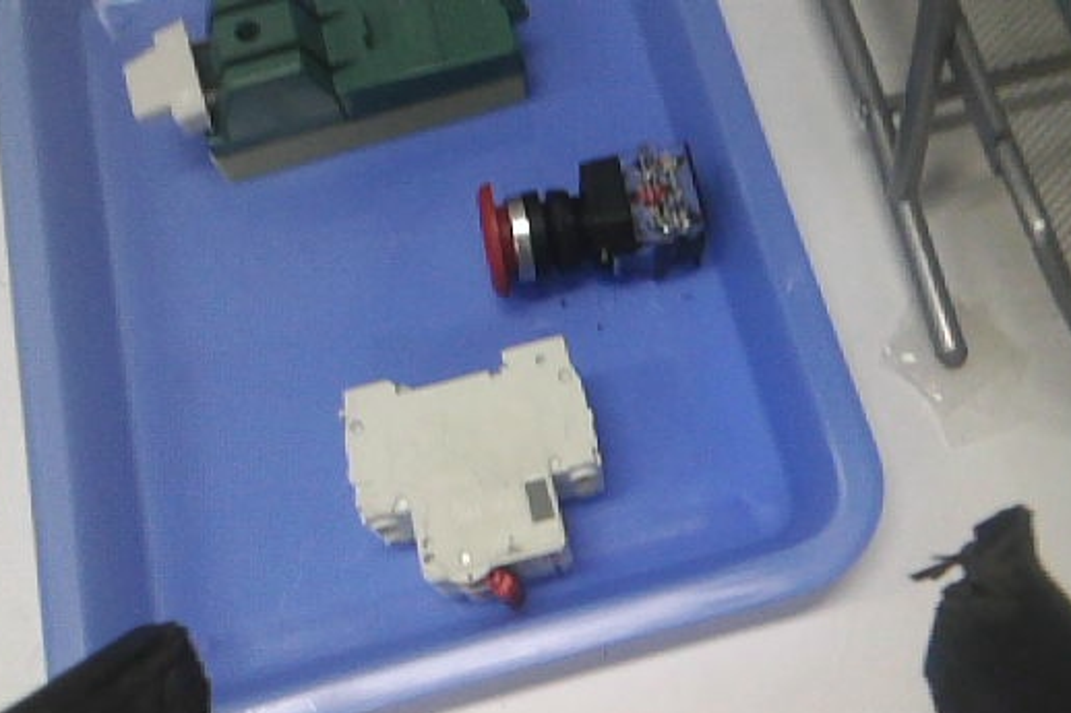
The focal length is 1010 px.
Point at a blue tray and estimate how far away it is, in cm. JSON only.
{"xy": [203, 311], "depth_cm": 37.3}
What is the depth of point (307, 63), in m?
0.350
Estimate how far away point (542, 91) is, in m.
0.391
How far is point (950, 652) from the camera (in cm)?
9.7
